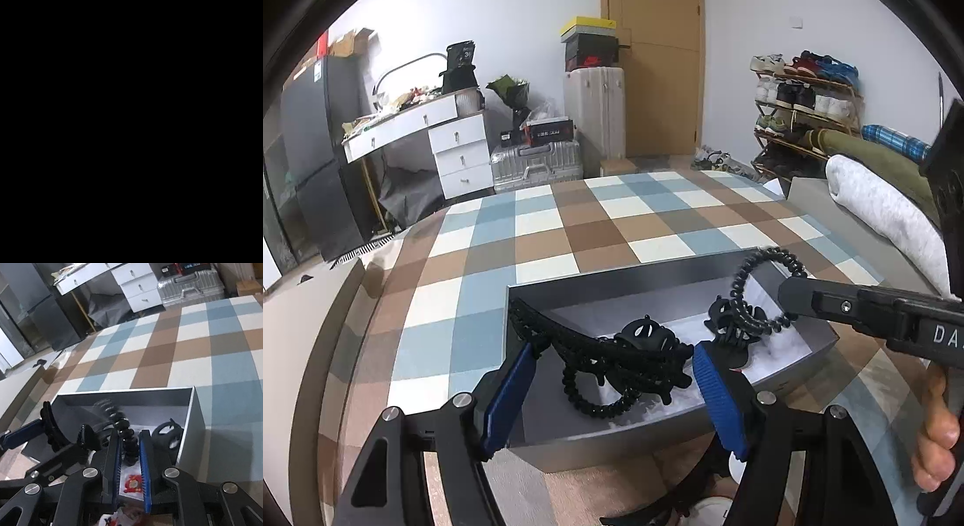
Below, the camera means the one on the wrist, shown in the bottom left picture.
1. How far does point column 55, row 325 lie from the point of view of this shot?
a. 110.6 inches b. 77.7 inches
b.
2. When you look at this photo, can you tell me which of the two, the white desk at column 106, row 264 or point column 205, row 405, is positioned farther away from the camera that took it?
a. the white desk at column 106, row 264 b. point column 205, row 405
a.
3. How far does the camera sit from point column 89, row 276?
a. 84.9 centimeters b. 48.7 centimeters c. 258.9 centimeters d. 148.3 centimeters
d.
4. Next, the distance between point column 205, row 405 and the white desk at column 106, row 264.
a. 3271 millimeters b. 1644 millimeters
b.
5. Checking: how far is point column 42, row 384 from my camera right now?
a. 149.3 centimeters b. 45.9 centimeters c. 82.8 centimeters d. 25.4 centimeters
b.
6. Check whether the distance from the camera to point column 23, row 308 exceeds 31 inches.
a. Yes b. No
a.
